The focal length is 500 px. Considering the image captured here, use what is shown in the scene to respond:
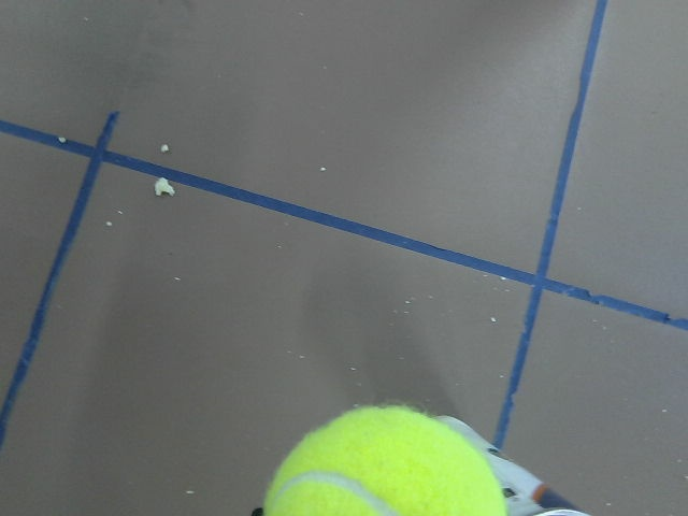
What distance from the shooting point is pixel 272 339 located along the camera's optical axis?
0.42 meters

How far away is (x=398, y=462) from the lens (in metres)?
0.15

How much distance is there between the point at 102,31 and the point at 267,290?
267 millimetres

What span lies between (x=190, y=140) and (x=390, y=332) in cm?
24.1

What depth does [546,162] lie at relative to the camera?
458 millimetres

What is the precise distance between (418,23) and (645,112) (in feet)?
0.76

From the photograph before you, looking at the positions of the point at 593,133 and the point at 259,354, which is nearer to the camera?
the point at 259,354

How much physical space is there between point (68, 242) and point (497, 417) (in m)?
0.40

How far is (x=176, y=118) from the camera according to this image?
43.2cm

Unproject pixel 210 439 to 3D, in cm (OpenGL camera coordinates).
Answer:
(-11.1, -14.9, -41.5)

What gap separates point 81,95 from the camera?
0.43 m

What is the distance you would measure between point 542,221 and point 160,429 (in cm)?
37.7

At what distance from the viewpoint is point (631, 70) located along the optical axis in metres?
0.47

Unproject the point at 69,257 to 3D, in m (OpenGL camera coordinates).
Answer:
(-0.229, 0.002, -0.416)

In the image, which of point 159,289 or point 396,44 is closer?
point 159,289

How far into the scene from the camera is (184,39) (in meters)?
0.44

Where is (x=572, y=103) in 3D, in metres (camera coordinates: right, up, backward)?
(0.213, 0.146, -0.464)

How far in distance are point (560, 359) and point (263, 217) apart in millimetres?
291

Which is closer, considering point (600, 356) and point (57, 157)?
point (57, 157)

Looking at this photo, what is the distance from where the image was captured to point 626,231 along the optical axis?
1.508ft

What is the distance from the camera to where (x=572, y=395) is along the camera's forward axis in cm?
44.4
